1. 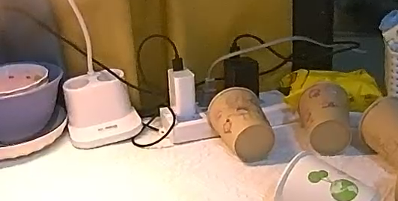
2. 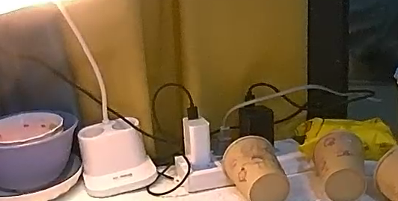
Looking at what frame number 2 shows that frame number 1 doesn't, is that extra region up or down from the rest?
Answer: up
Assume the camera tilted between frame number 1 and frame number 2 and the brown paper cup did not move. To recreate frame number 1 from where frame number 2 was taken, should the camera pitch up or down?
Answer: down
